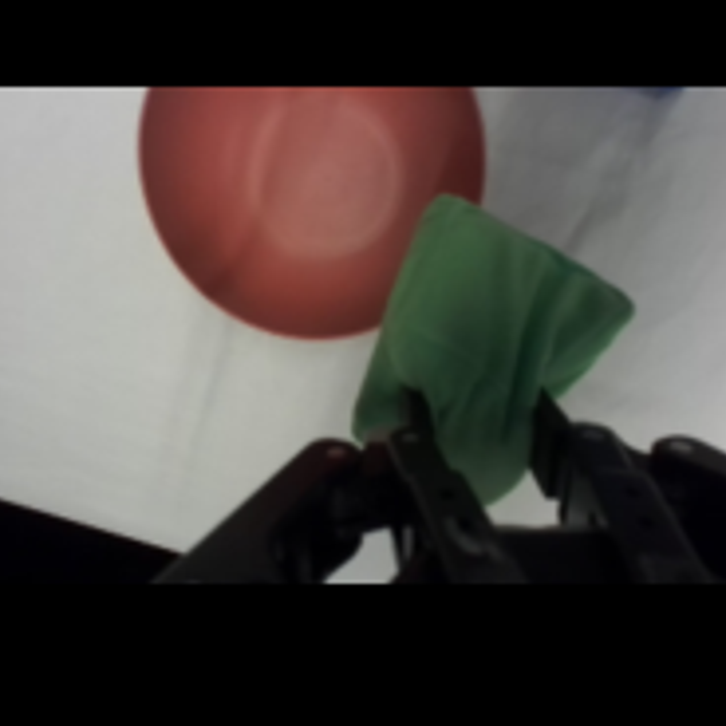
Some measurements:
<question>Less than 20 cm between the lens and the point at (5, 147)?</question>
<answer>no</answer>
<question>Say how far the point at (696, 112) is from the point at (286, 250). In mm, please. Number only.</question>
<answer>257</answer>
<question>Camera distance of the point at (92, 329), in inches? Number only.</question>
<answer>13.5</answer>
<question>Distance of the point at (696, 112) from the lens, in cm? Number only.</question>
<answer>25.9</answer>
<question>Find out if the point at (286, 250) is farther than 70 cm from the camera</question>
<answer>no</answer>
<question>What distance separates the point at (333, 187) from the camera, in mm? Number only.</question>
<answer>295</answer>
